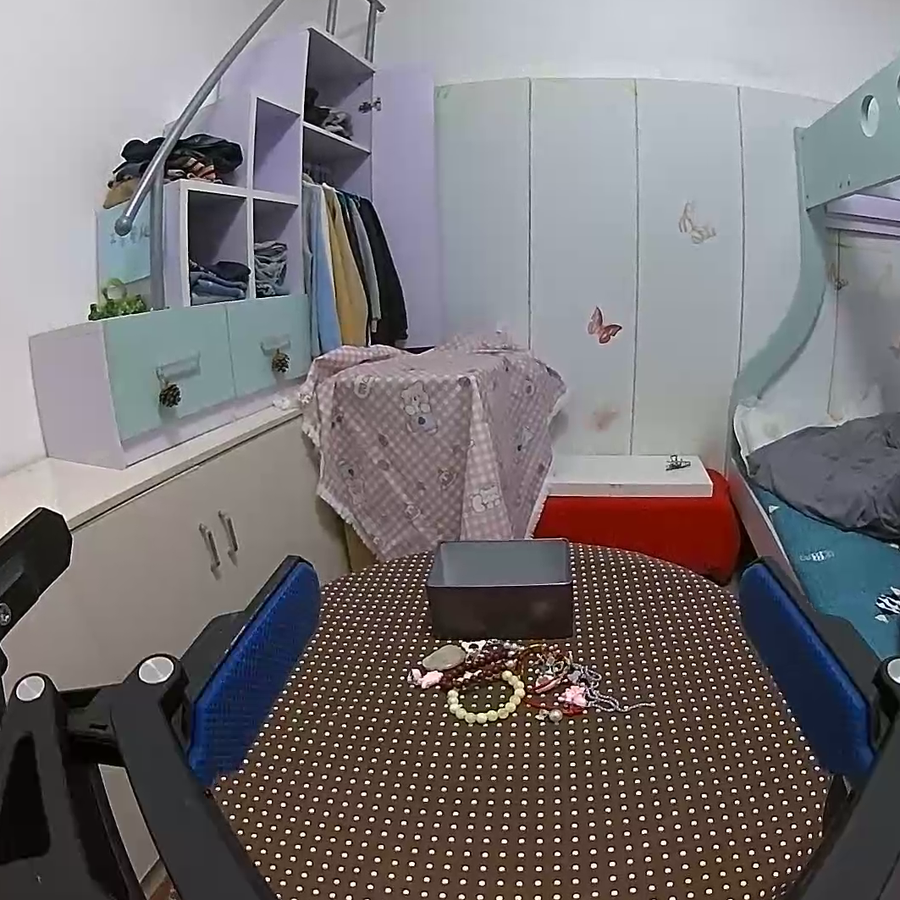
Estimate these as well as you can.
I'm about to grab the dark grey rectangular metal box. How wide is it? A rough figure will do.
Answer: 139 millimetres.
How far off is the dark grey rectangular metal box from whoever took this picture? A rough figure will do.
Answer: 475 millimetres.
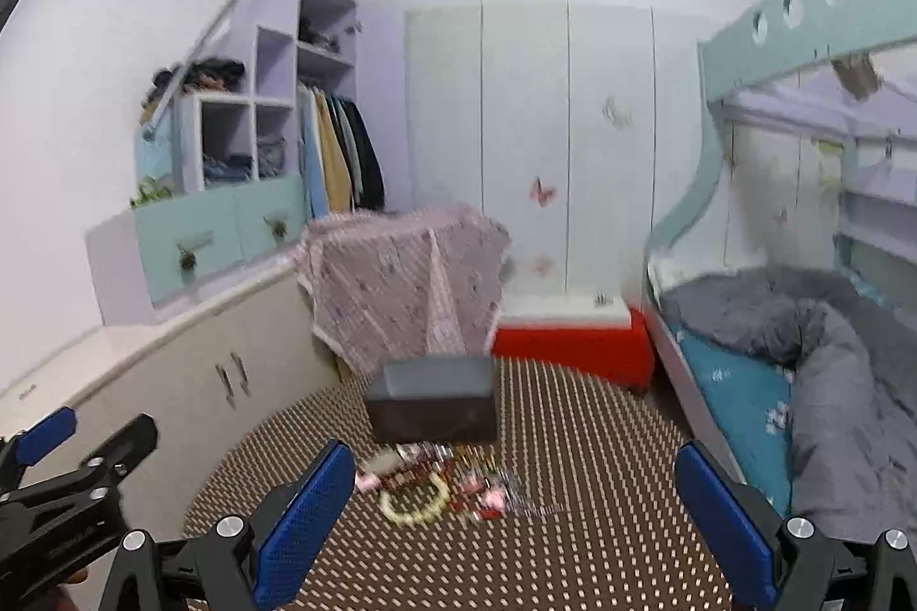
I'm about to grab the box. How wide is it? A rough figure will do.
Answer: 142 millimetres.
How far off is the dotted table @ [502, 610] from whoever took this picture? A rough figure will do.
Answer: 241 millimetres.
